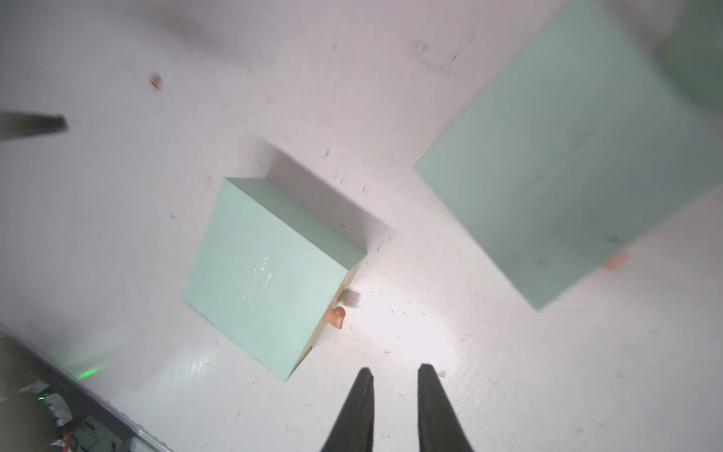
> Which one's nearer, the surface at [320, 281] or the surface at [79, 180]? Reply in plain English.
Of the surface at [79, 180] and the surface at [320, 281], the one nearer the lens is the surface at [320, 281].
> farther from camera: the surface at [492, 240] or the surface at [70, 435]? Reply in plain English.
For the surface at [492, 240] versus the surface at [70, 435], the deeper object is the surface at [70, 435].
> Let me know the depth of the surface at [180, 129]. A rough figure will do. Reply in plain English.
From the viewpoint of this photo, the surface at [180, 129] is 180 mm away.
